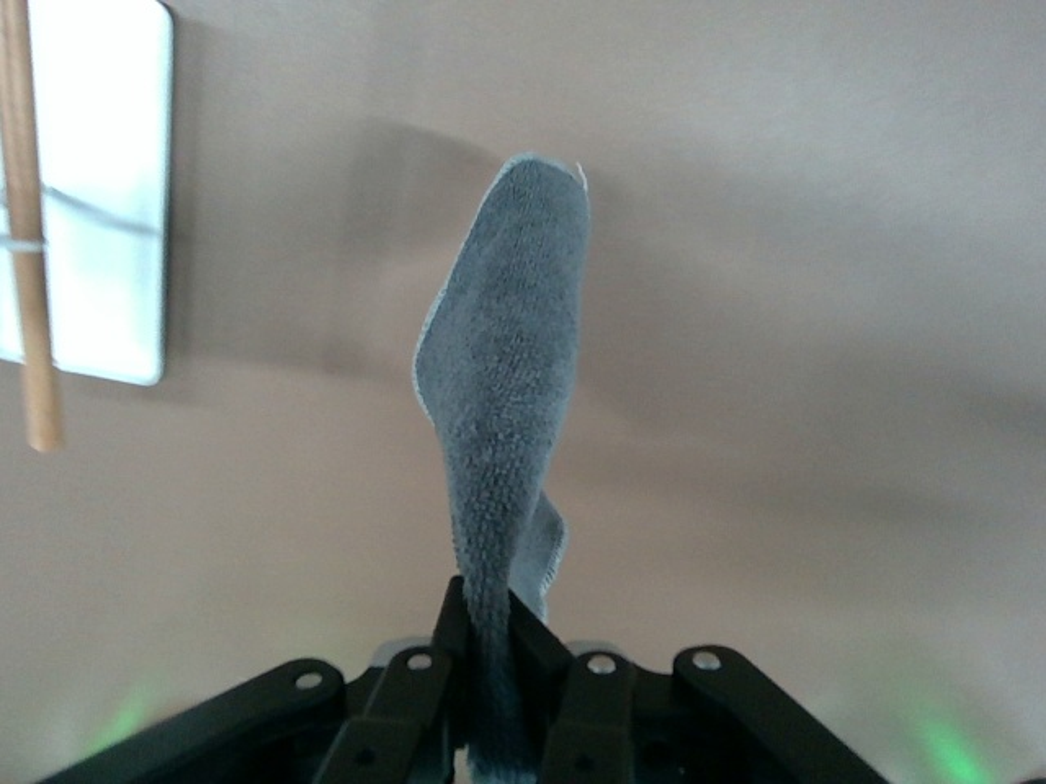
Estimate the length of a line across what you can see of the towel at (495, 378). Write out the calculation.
Actual size ≈ 14.2 cm
Endpoints: (468, 753), (511, 160)
Size in pixels = √((511 − 468)² + (753 − 160)²) = 595 px
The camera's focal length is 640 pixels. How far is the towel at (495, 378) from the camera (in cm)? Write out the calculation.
Depth = focal length × actual size / size in pixels = 640 × 14.2 / 595 = 15.3 cm
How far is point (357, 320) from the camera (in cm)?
43.9
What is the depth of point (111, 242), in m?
0.393
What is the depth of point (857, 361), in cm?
49.1
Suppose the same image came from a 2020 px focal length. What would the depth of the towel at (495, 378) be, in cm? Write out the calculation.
Depth = focal length × actual size / size in pixels = 2020 × 14.2 / 595 = 48.2 cm
